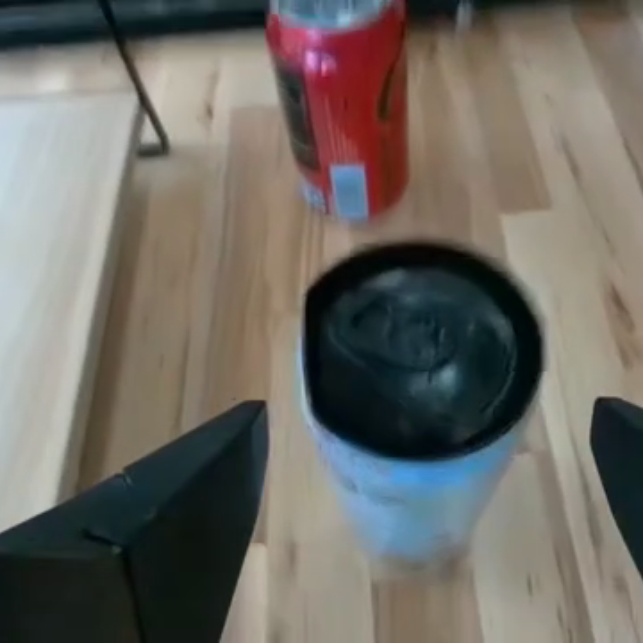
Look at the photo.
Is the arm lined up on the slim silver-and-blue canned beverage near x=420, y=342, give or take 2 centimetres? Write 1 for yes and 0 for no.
1
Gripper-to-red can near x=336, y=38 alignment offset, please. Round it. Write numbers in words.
three centimetres left / nine centimetres up
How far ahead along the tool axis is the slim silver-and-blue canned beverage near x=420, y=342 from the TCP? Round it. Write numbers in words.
two centimetres
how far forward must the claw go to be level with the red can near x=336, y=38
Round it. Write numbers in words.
eighteen centimetres
